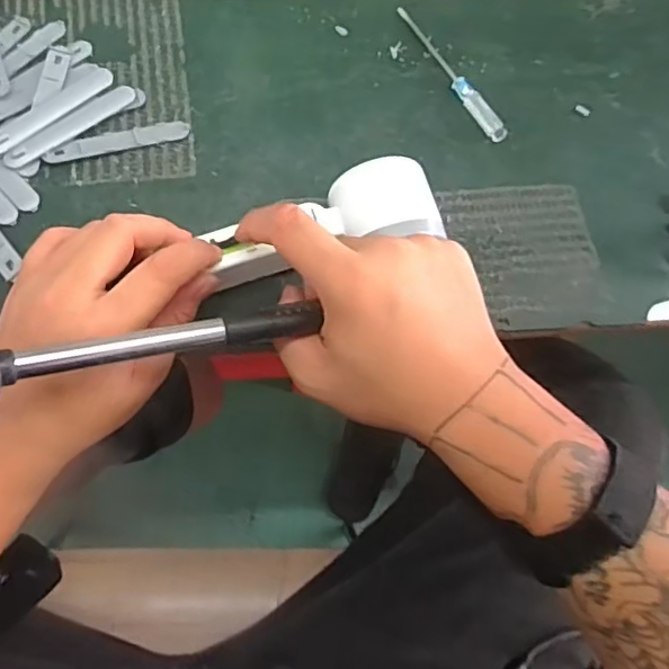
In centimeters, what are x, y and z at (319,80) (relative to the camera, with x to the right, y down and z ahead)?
(-1.1, -17.8, 43.8)

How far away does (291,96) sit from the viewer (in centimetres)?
43.4

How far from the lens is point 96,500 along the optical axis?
100.2cm

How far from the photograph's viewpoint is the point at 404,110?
440mm

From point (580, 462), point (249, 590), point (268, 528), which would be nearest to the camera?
point (580, 462)

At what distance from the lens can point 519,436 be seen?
297 millimetres

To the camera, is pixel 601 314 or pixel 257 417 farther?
pixel 257 417

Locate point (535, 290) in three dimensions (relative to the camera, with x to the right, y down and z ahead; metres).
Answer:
(0.122, -0.029, 0.414)

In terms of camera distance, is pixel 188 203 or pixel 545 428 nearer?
pixel 545 428

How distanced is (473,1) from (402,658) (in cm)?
48.0

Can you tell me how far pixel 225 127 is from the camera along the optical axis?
0.42 m

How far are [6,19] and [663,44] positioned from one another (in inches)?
18.81

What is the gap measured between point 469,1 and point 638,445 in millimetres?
353

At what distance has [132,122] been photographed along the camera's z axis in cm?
40.8

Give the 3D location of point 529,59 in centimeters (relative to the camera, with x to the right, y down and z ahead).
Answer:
(14.0, -20.0, 47.1)

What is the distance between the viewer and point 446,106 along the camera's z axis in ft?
1.46

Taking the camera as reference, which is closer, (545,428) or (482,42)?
(545,428)

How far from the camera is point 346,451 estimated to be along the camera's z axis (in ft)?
3.57

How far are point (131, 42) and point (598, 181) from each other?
1.102 feet

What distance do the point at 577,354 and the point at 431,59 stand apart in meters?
0.24

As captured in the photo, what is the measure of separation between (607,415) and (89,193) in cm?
40.4

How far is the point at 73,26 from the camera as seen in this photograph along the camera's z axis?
0.42 m

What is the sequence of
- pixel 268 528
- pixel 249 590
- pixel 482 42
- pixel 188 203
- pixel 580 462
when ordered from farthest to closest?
pixel 268 528 → pixel 249 590 → pixel 482 42 → pixel 188 203 → pixel 580 462
